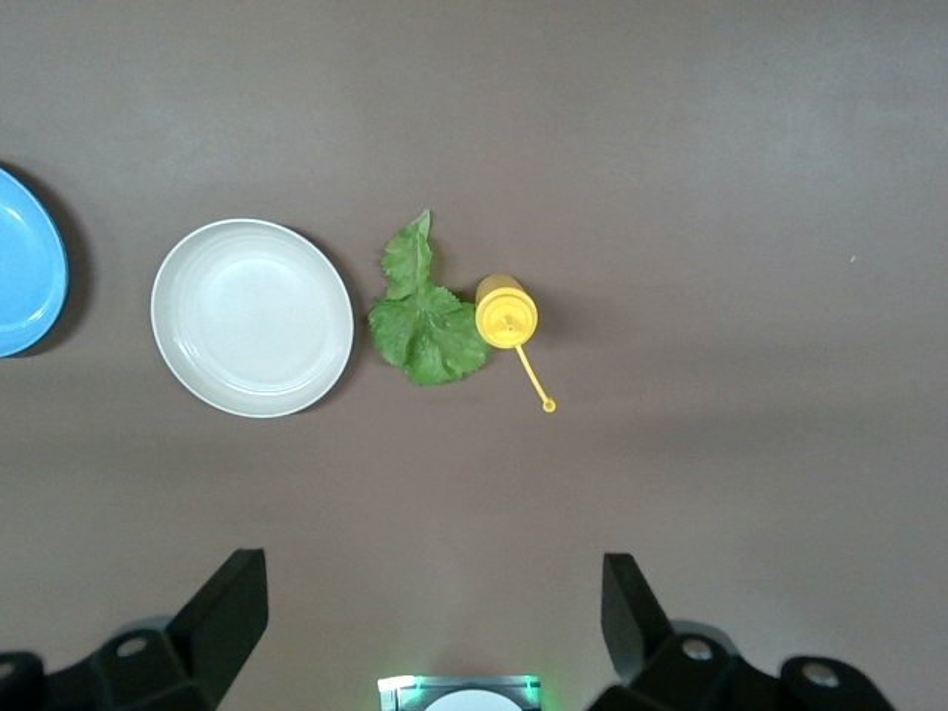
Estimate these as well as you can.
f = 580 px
**Question:** displacement to the green lettuce leaf at (422, 326), fingertip origin, gripper axes
**Answer:** left: 3.9 cm, up: 4.3 cm, forward: 41.2 cm

**Question:** I want to point straight at the yellow squeeze bottle at (505, 314). In my camera view, up or down?
**Answer:** up

**Question:** Which way is the yellow squeeze bottle at (505, 314) from the gripper, left or right?
**Answer:** right

**Question:** The yellow squeeze bottle at (505, 314) — depth?
**Answer:** about 43.3 cm

